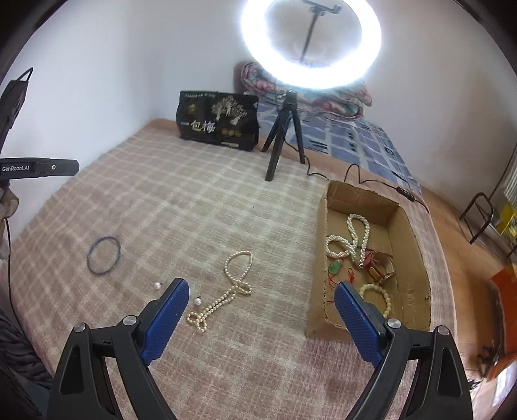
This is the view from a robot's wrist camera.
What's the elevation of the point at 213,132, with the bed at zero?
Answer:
3.5 cm
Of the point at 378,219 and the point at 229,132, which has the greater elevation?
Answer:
the point at 229,132
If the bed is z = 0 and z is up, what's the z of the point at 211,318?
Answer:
0.0 cm
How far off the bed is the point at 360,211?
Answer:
2.0 cm
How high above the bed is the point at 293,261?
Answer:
0.0 cm
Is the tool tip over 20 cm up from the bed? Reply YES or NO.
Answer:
NO
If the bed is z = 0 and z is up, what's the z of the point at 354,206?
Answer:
2.4 cm
